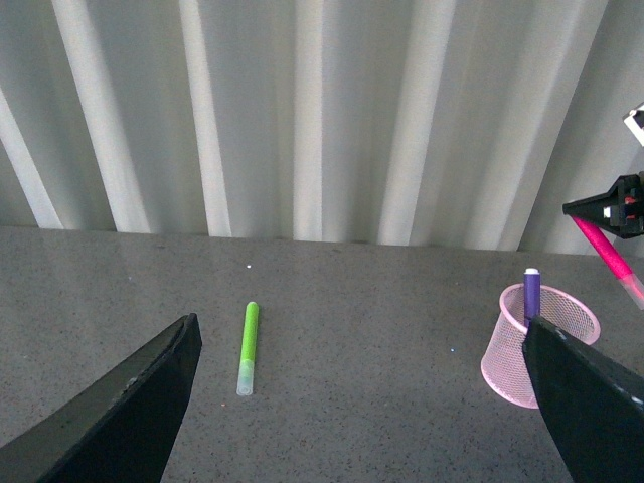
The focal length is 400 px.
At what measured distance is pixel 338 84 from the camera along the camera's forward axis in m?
0.54

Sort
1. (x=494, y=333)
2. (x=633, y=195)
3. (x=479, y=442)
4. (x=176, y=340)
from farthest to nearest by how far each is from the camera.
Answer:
1. (x=494, y=333)
2. (x=479, y=442)
3. (x=633, y=195)
4. (x=176, y=340)

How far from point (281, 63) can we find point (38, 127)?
36.4cm

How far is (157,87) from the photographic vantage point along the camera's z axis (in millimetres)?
582

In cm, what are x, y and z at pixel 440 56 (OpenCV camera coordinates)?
(15.1, -24.3, 50.9)

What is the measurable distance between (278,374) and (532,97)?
1.634 feet

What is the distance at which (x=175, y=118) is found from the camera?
2.008 feet

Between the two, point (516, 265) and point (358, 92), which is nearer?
point (358, 92)

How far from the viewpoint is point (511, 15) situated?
1.682ft

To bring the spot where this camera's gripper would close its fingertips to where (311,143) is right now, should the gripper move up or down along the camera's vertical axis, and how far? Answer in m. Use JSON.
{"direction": "up", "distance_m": 0.172}

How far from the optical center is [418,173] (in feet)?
1.98

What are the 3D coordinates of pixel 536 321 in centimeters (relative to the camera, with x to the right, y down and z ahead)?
(5.3, 1.8, 9.8)

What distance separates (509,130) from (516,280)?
0.738 ft

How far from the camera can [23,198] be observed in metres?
0.66

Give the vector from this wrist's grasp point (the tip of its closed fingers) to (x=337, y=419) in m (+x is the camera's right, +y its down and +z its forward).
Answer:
(0.006, 0.146, 0.288)

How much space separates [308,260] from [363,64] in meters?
0.29

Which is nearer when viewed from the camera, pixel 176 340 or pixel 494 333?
pixel 176 340

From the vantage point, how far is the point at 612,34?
52.6 centimetres

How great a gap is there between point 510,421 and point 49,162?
70.8cm

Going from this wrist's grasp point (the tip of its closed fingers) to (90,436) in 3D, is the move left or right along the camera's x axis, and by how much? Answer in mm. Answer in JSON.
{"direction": "left", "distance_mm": 44}

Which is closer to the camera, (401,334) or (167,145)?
(401,334)

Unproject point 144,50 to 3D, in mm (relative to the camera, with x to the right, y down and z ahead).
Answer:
(-244, -271, 548)

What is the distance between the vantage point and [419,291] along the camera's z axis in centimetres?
57.4

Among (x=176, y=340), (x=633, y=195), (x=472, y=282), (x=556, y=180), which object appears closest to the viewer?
(x=176, y=340)

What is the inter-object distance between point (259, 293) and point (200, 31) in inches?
13.33

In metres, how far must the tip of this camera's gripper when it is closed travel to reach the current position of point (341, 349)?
0.38

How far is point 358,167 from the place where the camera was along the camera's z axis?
2.068 feet
